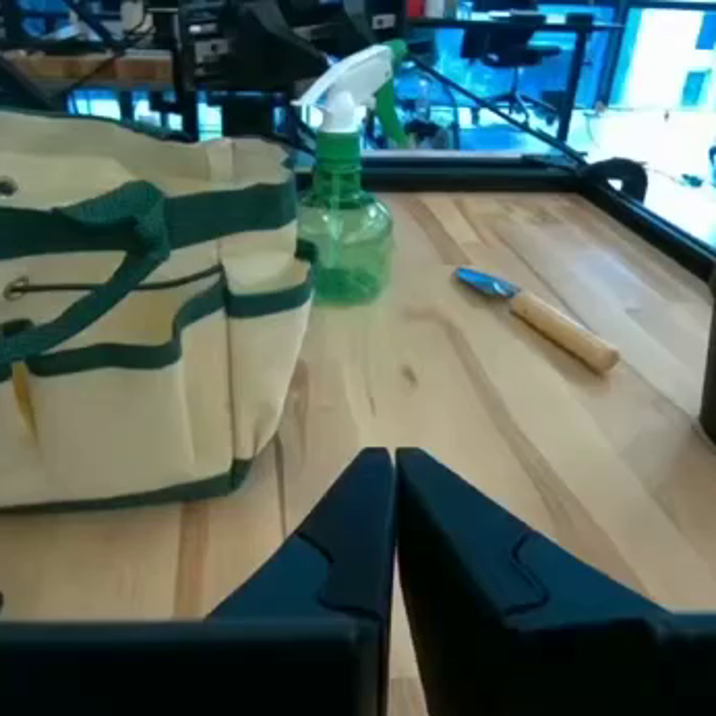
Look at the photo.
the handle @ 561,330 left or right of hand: Right
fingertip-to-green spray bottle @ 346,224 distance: 38.2 cm
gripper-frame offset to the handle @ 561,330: Right by 13.4 cm, down by 7.6 cm and forward by 32.7 cm
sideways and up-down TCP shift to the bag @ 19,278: Left by 11.5 cm and up by 0.7 cm
